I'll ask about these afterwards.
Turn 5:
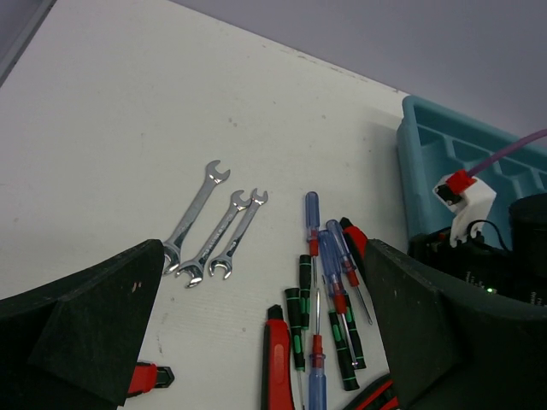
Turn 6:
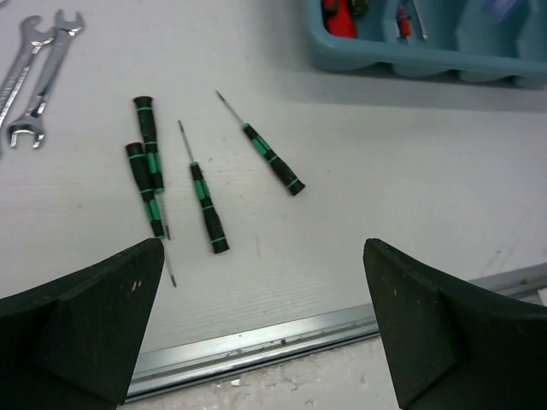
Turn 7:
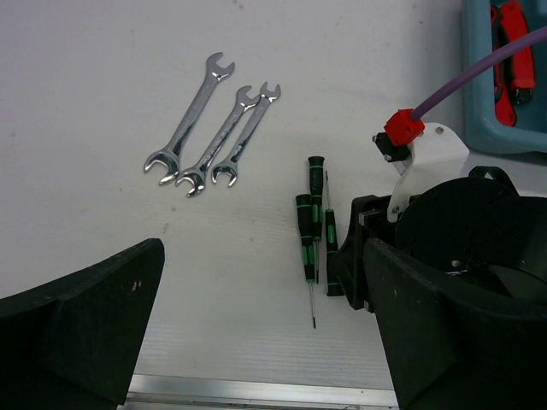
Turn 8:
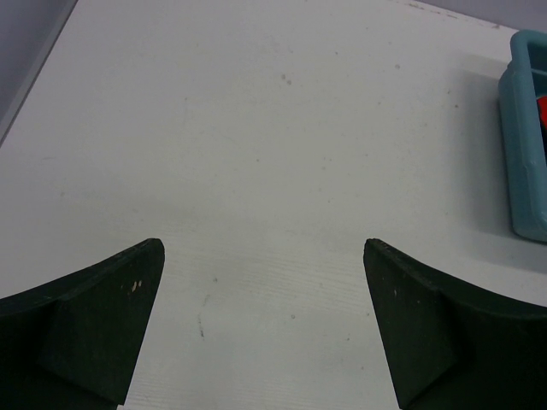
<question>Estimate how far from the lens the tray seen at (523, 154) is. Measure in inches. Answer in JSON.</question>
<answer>{"estimate_in": 14.7}</answer>
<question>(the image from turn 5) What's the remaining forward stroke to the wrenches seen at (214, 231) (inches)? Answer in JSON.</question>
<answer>{"estimate_in": 6.9}</answer>
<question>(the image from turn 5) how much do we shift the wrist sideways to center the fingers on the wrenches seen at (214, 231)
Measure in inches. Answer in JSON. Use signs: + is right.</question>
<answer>{"right_in": -2.9}</answer>
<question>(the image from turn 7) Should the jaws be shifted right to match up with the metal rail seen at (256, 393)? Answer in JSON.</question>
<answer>{"estimate": false}</answer>
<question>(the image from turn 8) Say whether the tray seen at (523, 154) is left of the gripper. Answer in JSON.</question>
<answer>{"estimate": false}</answer>
